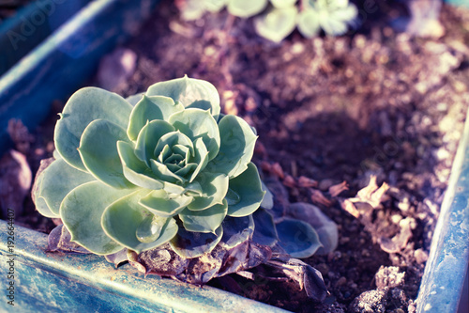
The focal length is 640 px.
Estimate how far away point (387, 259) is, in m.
0.402
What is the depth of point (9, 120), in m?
0.450
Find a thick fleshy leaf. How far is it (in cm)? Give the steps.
Position in the image: (85, 116)
Edges: (56, 148), (114, 93)
Apparent size = sqrt((114 - 56)^2 + (148 - 93)^2) = 80 px
Real size ≈ 4.4 cm
Depth = focal length * real size / apparent size = 640 * 4.4 / 80 = 35.2 cm
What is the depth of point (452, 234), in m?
0.360
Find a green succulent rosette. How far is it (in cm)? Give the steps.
Position in the image: (150, 168)
Edges: (37, 178), (251, 163)
Apparent size = sqrt((251 - 37)^2 + (178 - 163)^2) = 215 px
Real size ≈ 11.3 cm
Depth = focal length * real size / apparent size = 640 * 11.3 / 215 = 33.6 cm
